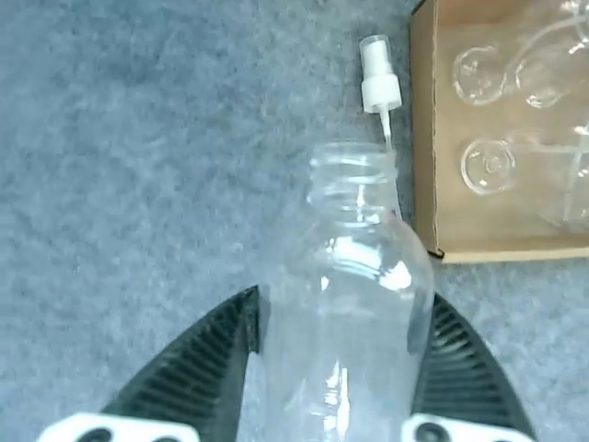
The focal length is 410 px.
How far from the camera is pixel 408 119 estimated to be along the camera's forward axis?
0.861 ft

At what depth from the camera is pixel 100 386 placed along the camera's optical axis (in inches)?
10.06

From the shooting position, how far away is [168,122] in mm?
251

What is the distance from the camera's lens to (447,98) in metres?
0.26

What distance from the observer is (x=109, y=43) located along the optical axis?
0.25m

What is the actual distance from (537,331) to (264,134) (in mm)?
220

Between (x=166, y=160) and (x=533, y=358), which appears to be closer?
(x=166, y=160)

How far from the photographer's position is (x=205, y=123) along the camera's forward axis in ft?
0.83

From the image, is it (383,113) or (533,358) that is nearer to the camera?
(383,113)

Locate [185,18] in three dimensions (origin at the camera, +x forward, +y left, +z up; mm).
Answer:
(249, 71, 121)

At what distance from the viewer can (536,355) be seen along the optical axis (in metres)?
0.28

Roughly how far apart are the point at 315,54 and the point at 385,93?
0.05 m

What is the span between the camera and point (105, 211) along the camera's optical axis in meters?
0.25

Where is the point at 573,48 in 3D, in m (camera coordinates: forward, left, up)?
(0.262, -0.170, 0.109)

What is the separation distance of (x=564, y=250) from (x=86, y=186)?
0.29 meters

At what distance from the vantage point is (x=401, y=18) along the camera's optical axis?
25.9 centimetres

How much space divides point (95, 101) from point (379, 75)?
6.64 inches

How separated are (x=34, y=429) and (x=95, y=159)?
0.17 m

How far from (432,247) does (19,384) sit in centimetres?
26.2

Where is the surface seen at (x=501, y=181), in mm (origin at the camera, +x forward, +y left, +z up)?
(268, -126, 25)
